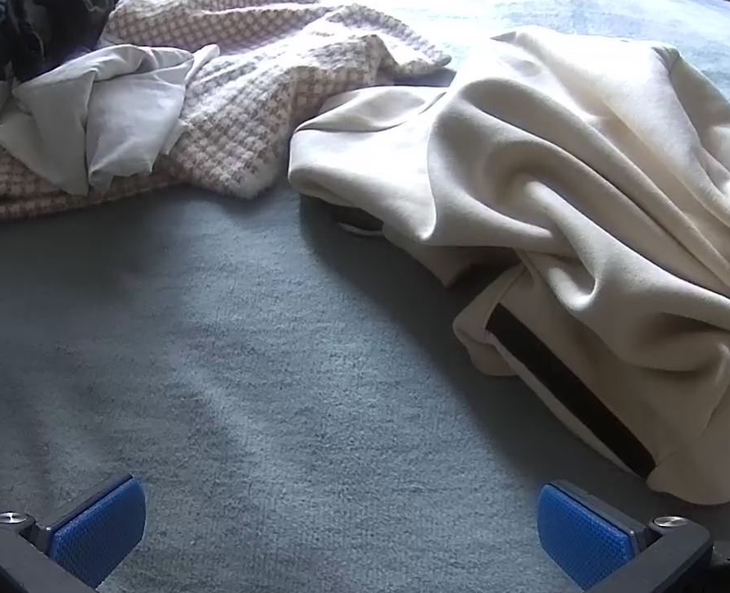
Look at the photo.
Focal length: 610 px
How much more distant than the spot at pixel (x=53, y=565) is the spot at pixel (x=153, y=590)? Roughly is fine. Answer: 163 millimetres
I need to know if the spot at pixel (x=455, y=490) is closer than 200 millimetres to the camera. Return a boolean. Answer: false
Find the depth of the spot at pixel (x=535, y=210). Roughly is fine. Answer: 289 millimetres
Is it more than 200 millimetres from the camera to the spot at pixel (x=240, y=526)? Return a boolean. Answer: true
